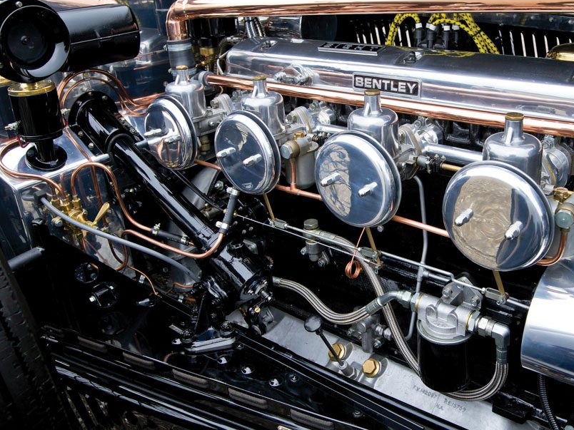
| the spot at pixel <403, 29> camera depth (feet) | 5 |
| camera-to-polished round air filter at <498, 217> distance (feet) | 4 |
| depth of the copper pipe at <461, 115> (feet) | 4 |
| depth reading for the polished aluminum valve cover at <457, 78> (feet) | 4 |
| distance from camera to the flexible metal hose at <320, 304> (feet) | 5 |
